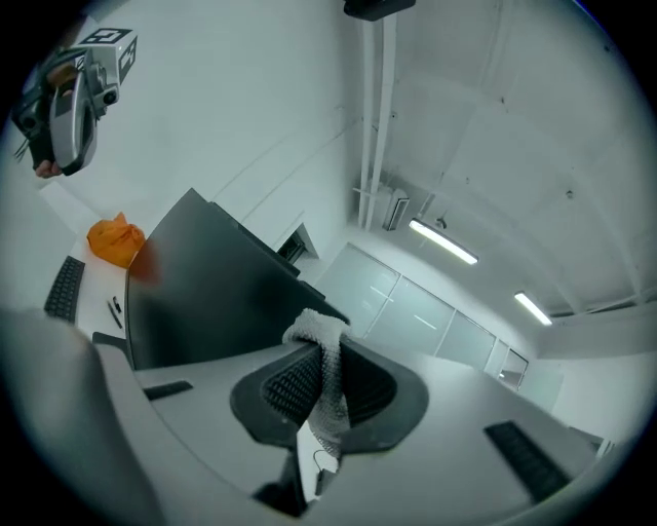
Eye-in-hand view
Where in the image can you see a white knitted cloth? [329, 396]
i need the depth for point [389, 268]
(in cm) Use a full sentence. The camera sees point [389, 268] at a depth of 272.9 cm.
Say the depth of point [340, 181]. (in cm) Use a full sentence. The depth of point [340, 181] is 208.1 cm.
